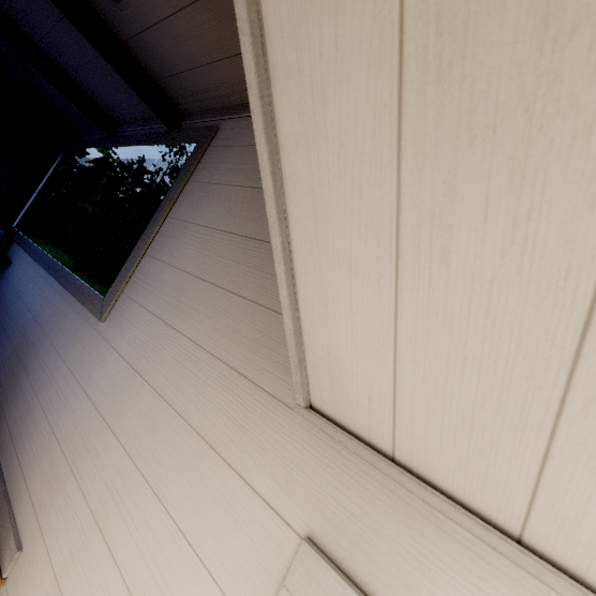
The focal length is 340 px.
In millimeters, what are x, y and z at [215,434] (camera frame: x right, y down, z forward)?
(-241, 404, 1047)

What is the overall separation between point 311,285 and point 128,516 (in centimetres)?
100

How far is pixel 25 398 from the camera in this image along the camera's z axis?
1.88 meters

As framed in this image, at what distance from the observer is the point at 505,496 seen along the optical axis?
1.81 ft

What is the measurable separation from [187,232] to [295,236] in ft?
3.59

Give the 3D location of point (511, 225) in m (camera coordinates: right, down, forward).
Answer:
(0.24, -0.08, 0.38)

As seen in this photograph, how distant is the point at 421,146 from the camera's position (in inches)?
16.3

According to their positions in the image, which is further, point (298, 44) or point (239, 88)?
point (239, 88)

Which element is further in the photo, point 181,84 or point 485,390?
point 181,84

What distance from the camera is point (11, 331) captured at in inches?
94.5

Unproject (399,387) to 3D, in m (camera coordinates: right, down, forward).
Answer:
(0.18, 0.16, 0.62)

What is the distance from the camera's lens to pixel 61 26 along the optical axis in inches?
79.6

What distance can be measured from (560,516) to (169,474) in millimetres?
1000

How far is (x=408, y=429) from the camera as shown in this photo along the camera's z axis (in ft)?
2.14

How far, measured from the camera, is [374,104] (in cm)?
43

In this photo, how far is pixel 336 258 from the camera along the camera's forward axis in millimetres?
602

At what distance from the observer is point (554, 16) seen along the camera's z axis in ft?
0.94

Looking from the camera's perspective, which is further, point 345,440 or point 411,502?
point 345,440

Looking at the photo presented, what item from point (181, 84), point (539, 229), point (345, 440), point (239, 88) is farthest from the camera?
point (181, 84)

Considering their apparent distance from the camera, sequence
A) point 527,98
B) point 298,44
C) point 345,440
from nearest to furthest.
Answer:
point 527,98 → point 298,44 → point 345,440

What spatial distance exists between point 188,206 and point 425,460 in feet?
4.94

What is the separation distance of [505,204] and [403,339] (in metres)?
0.27

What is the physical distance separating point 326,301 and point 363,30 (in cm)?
43
